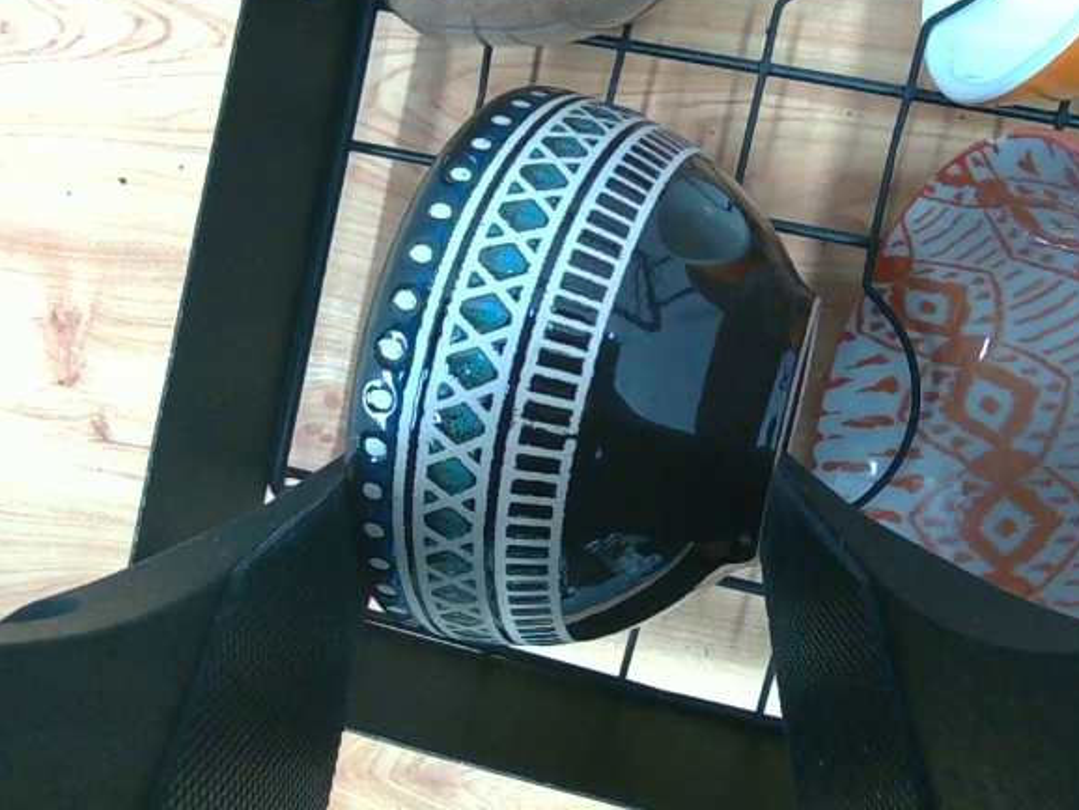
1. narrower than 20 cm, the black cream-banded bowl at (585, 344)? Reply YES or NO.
YES.
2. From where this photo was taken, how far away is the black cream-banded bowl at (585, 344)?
10.5 cm.
